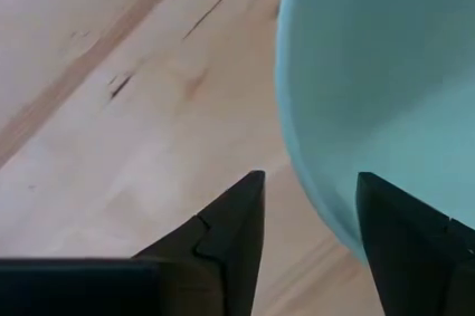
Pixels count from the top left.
pointing at the mint green bowl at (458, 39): required horizontal and vertical move
Options: right 64 mm and up 38 mm | left 64 mm and up 38 mm | right 64 mm and down 38 mm | left 64 mm and down 38 mm

right 64 mm and up 38 mm

How far does the hand have to reach forward to get level with the mint green bowl?
Options: 60 mm | 101 mm

60 mm

